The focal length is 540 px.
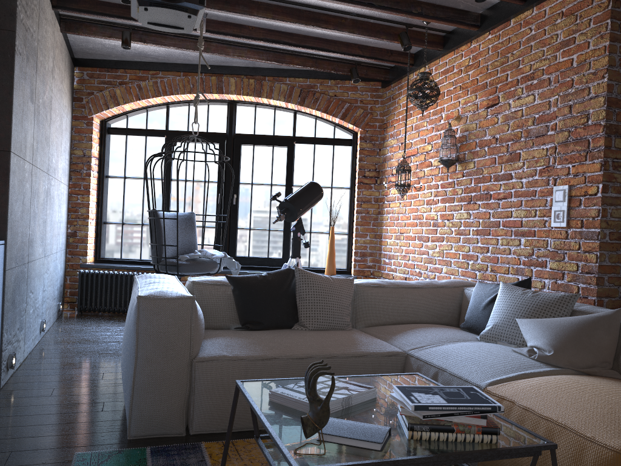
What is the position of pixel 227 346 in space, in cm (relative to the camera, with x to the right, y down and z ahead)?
(-41, 55, 267)

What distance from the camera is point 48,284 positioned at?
15.1 ft

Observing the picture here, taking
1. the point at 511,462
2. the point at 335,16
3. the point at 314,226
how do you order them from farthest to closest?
the point at 314,226 > the point at 335,16 > the point at 511,462

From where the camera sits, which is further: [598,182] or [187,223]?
[187,223]

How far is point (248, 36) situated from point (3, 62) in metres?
2.16

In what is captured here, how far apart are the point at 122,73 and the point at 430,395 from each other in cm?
536

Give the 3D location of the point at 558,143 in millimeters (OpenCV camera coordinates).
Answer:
(1573, -589, 3406)

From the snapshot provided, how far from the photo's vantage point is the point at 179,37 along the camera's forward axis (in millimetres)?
4958

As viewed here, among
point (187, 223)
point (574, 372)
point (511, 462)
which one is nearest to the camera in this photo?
point (511, 462)

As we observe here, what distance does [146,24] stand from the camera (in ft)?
10.6

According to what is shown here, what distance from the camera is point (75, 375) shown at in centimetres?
339

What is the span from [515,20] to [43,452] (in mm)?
3895

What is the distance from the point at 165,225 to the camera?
4.41 m

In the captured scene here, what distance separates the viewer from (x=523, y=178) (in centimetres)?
370

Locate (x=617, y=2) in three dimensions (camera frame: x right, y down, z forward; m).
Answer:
(1.76, -1.34, 3.08)

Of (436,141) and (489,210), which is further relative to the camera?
(436,141)

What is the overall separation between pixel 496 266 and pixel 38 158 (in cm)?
341

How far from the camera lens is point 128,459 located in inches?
85.9

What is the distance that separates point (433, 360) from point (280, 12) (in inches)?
116

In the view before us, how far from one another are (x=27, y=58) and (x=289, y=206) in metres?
2.37

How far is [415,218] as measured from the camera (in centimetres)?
508

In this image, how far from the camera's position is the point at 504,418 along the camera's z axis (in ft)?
5.53

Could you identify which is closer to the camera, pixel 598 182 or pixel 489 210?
pixel 598 182
